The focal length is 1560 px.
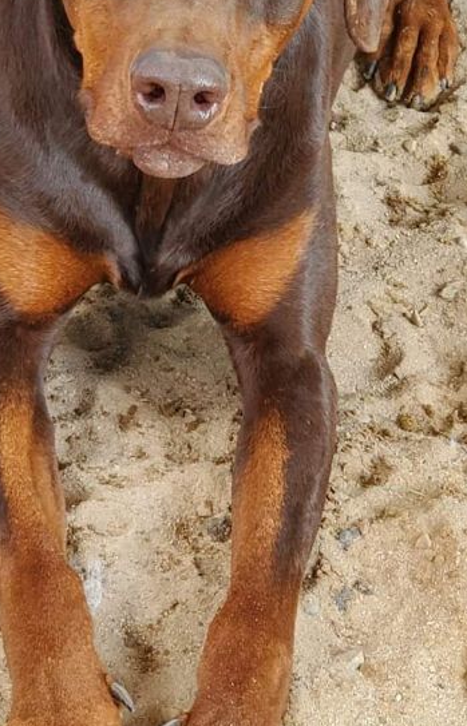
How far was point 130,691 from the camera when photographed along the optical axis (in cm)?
299

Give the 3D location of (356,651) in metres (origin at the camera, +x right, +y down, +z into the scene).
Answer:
(0.24, 0.56, 3.08)

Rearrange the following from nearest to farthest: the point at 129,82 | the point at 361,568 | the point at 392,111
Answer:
the point at 129,82, the point at 361,568, the point at 392,111

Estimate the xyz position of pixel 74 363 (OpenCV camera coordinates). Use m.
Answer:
(-0.38, 0.00, 3.70)

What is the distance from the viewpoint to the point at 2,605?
2.92m

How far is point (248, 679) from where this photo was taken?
9.19ft

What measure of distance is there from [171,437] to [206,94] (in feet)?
3.38

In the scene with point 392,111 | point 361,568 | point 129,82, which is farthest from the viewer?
point 392,111

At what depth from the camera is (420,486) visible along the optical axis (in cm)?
341

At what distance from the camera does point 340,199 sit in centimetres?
425

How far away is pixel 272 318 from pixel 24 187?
60 centimetres

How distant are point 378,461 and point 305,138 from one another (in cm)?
73

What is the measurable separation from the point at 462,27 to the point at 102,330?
180 cm

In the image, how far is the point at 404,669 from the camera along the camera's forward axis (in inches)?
120

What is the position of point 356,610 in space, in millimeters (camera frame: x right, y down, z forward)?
(246, 494, 3164)

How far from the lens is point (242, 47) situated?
2865 mm

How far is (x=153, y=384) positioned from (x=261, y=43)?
1.01 metres

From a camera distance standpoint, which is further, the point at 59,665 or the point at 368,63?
the point at 368,63

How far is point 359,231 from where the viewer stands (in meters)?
4.17

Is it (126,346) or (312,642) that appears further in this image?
(126,346)

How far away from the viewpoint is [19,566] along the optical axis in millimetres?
2944

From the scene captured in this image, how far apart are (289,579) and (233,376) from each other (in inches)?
32.0
